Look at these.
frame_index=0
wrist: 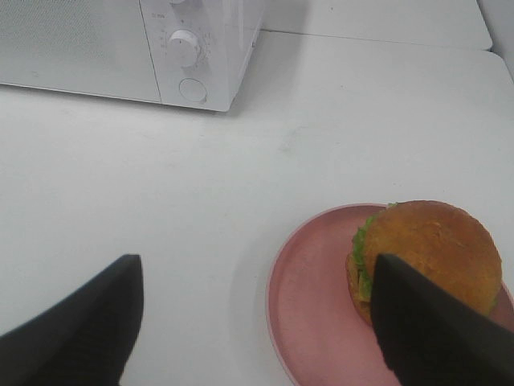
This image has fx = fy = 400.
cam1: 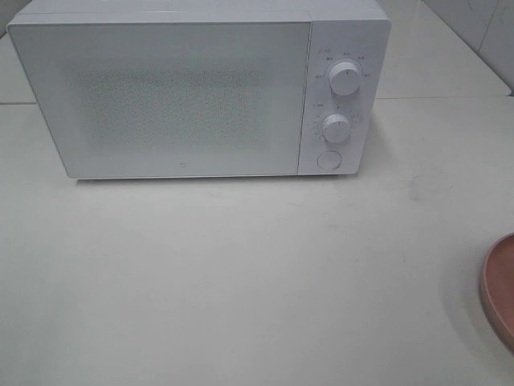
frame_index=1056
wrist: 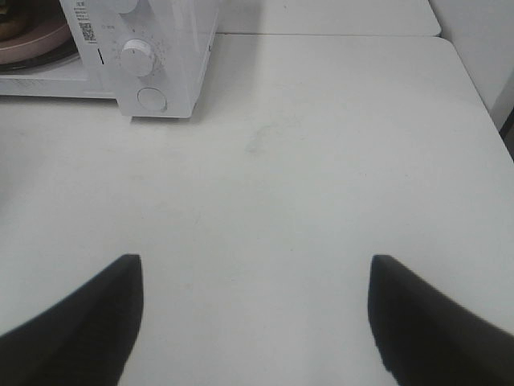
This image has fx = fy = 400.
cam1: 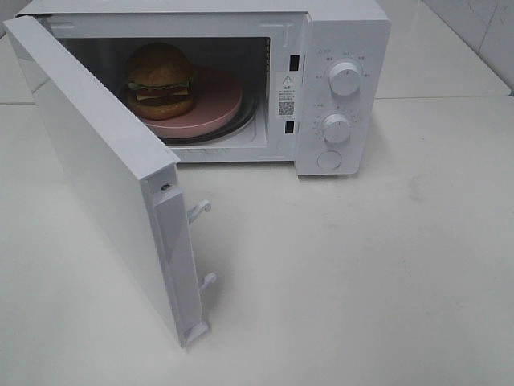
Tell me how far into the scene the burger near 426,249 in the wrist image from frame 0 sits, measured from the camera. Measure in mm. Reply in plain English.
Approximately 275 mm.

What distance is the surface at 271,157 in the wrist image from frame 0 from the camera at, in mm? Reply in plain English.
Its depth is about 500 mm.

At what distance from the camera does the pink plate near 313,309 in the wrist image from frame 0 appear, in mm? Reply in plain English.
Maybe 369 mm.

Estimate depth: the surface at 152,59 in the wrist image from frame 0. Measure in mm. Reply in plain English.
Depth: 496 mm.

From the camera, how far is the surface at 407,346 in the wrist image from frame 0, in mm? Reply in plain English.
Maybe 99 mm.

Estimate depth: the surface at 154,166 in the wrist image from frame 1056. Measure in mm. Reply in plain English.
I'd estimate 495 mm.

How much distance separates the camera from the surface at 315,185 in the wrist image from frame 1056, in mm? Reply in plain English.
That's 470 mm.

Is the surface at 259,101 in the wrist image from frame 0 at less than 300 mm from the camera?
nope

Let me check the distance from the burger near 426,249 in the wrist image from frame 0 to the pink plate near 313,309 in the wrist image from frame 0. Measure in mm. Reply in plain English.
Best guess: 134 mm.

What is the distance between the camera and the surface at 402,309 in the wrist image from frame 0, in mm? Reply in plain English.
Estimated at 100 mm.

